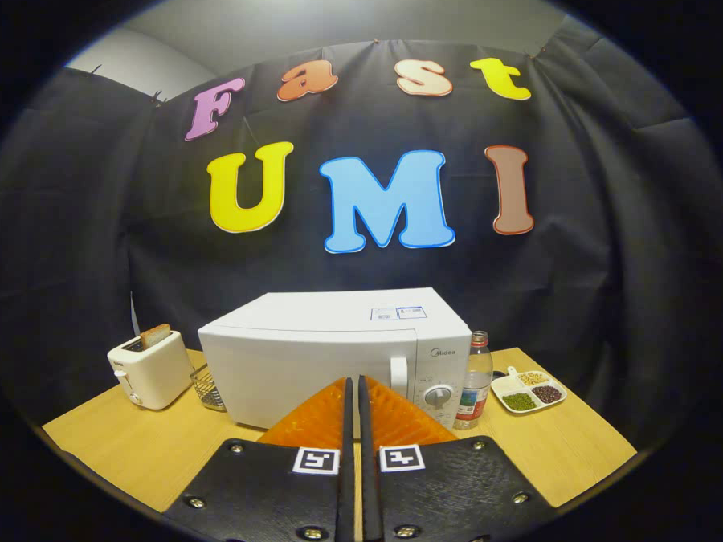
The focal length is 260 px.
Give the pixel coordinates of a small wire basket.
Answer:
(209, 387)

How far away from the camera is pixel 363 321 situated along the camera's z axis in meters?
0.351

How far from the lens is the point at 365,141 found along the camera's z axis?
25.57 inches

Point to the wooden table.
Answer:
(140,449)

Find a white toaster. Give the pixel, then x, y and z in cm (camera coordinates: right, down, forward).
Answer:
(150, 368), at (-43.3, 22.8, 37.3)

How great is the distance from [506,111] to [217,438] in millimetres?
1180

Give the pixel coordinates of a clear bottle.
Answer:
(475, 381)

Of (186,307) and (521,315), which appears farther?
(186,307)

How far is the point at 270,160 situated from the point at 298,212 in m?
0.222

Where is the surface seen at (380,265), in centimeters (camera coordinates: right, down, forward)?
(4.8, -1.7, 67.1)

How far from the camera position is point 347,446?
7.4 cm

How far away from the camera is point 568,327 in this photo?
57.5cm

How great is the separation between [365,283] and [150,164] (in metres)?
1.024

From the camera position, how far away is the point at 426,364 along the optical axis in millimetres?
293

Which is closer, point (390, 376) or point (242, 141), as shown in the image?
point (390, 376)

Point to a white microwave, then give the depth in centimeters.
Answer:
(316, 352), 30.4 centimeters

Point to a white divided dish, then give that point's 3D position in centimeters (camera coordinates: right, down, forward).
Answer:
(528, 392), at (33.6, 27.5, 39.2)

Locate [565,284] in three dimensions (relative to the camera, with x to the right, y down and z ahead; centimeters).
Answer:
(57.0, 4.1, 57.4)

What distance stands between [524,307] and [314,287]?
22.96 inches

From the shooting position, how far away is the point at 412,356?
293 mm

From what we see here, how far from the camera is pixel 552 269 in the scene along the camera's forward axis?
0.592m

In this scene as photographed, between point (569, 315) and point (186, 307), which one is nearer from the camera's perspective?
point (569, 315)

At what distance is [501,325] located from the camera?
0.632 metres
